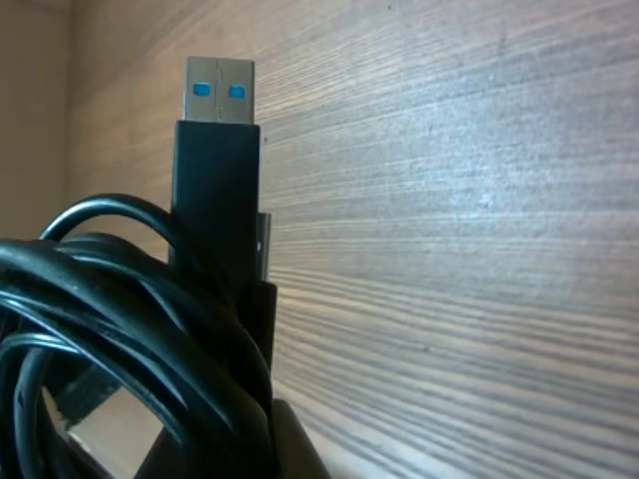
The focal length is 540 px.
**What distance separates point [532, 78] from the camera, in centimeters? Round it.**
The camera is 28 cm from point [532, 78].

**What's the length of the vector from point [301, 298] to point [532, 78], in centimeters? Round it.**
That's roughly 21 cm.

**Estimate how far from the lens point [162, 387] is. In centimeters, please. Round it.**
9 cm or so.

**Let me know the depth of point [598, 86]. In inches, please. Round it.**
10 in, roughly.

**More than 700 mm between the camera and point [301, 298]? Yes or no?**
no

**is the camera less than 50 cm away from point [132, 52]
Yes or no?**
no

